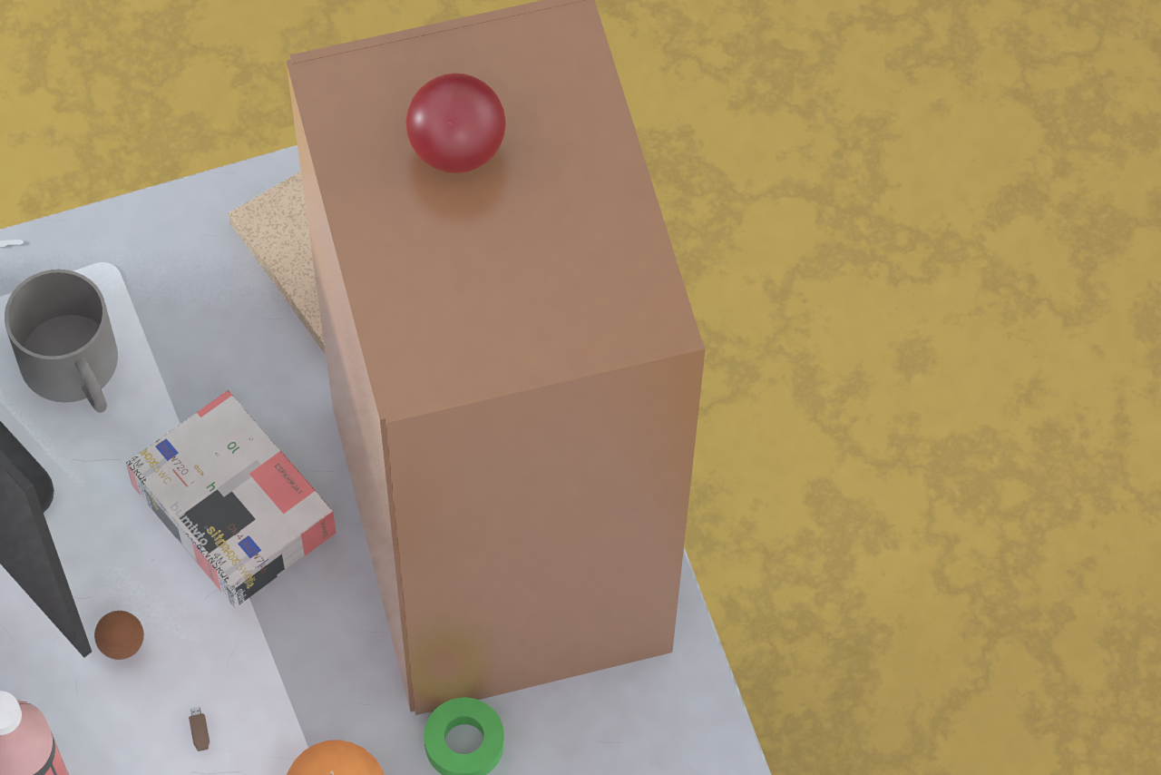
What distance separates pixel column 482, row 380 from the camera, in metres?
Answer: about 2.05 meters
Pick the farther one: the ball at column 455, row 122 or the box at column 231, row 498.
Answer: the box
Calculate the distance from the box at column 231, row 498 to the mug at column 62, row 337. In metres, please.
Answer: about 0.23 meters
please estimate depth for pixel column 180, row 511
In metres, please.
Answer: about 2.56 meters
